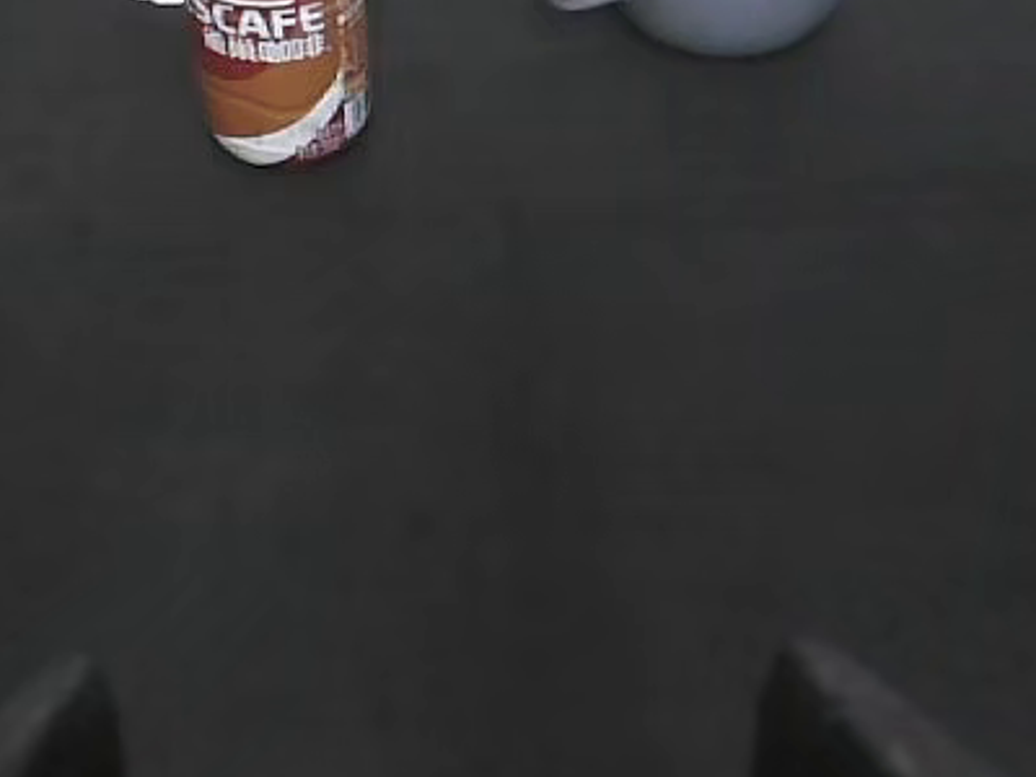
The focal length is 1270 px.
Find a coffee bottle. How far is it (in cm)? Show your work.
Location: (273, 32)
Endpoints: (200, 38), (366, 30)
Size in the image = sqrt((366 - 200)^2 + (38 - 30)^2) = 166 px
True size ≈ 4.4 cm
Depth = focal length * true size / size in the image = 1270 * 4.4 / 166 = 33.7 cm
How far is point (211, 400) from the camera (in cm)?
31.0
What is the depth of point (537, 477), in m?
0.293
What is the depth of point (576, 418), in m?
0.303
